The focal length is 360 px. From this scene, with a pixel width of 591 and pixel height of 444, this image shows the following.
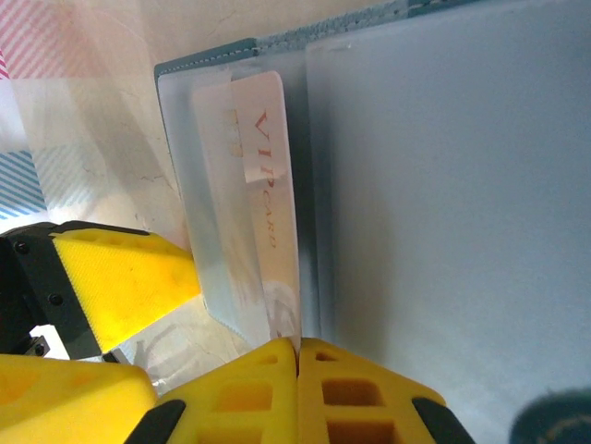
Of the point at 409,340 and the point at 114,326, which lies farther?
the point at 114,326

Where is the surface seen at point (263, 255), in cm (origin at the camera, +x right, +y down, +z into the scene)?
(-0.7, 0.8, 9.3)

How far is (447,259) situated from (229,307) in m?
0.083

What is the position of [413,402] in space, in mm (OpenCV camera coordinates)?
(21, 30, 61)

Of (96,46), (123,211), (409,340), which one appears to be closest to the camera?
(409,340)

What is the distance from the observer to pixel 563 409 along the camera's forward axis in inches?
2.40

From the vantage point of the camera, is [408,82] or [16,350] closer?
[408,82]

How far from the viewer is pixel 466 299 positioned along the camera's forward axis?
0.225ft

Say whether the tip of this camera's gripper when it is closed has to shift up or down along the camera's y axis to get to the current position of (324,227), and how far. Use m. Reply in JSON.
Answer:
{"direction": "up", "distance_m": 0.034}

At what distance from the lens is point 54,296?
0.512ft

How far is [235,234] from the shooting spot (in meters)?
0.107

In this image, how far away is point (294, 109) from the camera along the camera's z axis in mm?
83

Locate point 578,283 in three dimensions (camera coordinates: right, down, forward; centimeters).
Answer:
(4.3, 0.9, 5.4)

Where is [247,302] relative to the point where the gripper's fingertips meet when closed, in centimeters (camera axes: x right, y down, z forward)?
(-1.5, -1.0, 2.3)

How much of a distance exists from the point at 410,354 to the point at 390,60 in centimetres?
6.4

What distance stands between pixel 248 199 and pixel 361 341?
0.156 feet

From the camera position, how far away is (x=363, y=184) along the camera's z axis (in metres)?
0.079

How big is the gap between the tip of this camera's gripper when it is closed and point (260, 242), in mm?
31

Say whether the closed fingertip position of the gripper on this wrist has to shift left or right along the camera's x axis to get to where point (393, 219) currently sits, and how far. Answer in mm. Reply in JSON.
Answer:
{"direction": "right", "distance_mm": 20}

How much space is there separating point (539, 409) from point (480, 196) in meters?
0.040

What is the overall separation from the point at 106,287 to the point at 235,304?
66 millimetres

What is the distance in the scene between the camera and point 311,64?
81mm

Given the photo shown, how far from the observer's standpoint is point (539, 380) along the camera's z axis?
63 millimetres

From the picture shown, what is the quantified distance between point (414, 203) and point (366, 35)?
34mm

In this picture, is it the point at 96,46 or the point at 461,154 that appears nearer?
the point at 461,154

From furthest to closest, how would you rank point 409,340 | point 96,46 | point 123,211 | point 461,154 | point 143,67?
point 123,211, point 96,46, point 143,67, point 409,340, point 461,154

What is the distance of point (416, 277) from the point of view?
0.076 meters
